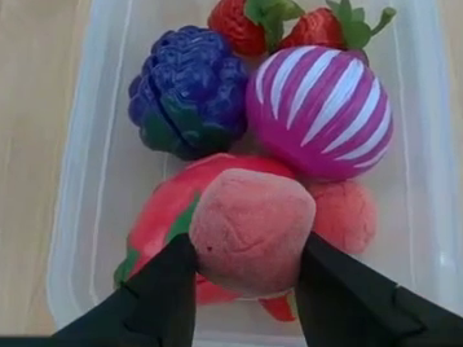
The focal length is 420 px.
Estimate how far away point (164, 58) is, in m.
0.161
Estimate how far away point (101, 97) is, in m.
0.158
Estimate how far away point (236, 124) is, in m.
0.158
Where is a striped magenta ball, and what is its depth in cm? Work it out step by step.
Location: (318, 104)
Edges: (268, 58), (374, 165)
Apparent size = √((374 - 268)² + (165 - 58)²) = 151 px
Real size ≈ 5.2 cm
Distance = focal length · real size / apparent size = 420 · 5.2 / 151 = 14.5 cm
